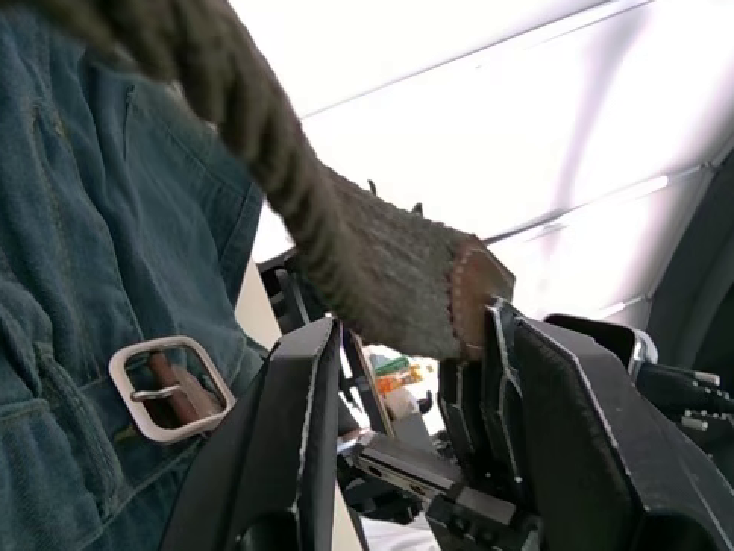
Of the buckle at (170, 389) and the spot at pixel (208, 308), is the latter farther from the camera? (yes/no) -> Yes
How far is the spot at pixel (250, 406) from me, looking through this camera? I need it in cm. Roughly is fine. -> Around 7 centimetres
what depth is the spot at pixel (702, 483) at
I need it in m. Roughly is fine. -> Around 0.06 metres
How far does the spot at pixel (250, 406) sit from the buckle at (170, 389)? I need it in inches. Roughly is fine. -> Around 7 inches
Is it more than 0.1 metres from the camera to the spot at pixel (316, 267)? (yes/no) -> No
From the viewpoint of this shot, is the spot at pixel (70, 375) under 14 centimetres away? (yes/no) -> No
